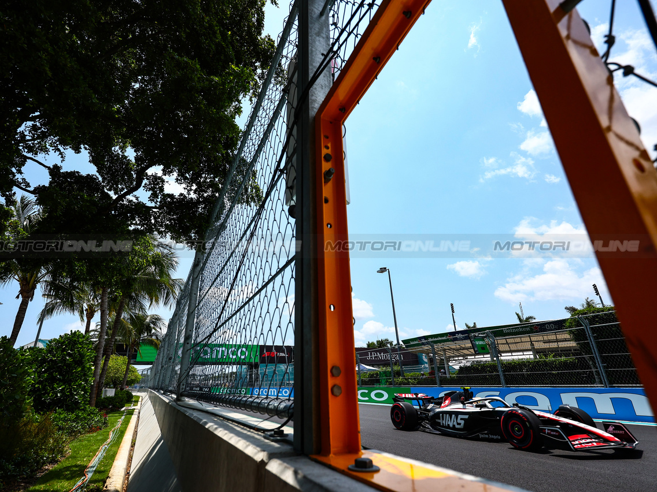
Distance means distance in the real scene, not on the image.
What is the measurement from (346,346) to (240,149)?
3035mm

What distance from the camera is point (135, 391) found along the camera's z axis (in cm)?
3771

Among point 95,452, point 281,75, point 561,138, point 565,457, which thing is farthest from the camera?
point 95,452

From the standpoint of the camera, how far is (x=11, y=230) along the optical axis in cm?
743

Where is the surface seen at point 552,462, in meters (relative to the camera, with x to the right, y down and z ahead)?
(2.38, 2.32, 3.74)

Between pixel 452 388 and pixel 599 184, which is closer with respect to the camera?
pixel 599 184

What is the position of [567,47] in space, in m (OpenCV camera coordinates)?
(0.41, -0.34, 0.60)

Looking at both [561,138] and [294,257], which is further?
[294,257]

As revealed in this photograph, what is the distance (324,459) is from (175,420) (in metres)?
3.46

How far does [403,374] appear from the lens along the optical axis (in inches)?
527

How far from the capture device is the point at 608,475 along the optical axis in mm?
3173

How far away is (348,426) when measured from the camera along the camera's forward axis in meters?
1.26

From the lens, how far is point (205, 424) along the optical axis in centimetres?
228

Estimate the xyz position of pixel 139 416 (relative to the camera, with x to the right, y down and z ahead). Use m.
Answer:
(-7.18, 6.46, 12.43)

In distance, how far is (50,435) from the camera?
20.9 ft

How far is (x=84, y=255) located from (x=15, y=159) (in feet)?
6.89

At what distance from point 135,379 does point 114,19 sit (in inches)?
1826

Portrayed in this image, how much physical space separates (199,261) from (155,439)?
3056 mm

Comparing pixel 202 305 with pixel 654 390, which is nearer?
pixel 654 390

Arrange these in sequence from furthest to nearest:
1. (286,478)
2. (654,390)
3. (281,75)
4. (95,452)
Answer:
(95,452) → (281,75) → (286,478) → (654,390)

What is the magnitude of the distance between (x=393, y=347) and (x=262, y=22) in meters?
10.8

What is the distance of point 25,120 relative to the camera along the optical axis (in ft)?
17.8

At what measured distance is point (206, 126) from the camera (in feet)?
17.5
